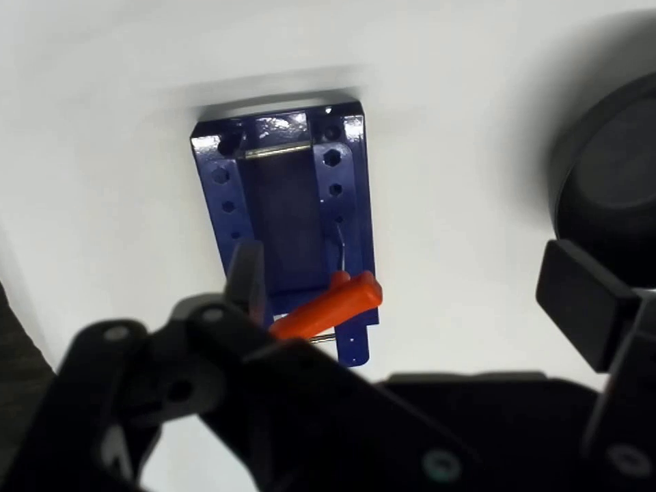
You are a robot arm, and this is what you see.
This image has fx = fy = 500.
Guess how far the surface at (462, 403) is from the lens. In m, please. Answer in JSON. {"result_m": 0.089}
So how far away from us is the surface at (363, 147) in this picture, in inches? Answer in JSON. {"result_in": 12.9}
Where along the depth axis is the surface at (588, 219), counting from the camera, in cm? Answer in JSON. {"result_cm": 38.9}
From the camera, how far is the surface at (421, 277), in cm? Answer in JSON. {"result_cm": 41.7}
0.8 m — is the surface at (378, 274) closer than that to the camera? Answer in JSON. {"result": true}
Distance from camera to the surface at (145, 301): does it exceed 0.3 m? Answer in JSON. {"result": true}
